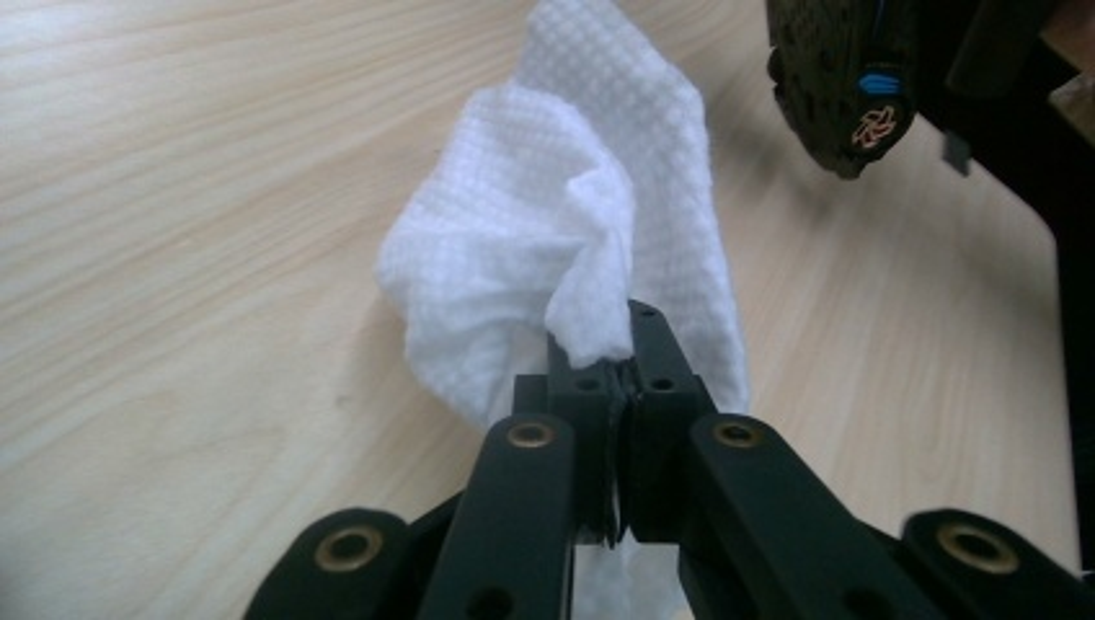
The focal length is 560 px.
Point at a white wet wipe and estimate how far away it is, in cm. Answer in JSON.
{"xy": [569, 246], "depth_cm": 10.5}
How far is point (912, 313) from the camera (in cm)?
25.5
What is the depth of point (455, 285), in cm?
11.1
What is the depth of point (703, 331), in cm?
11.2
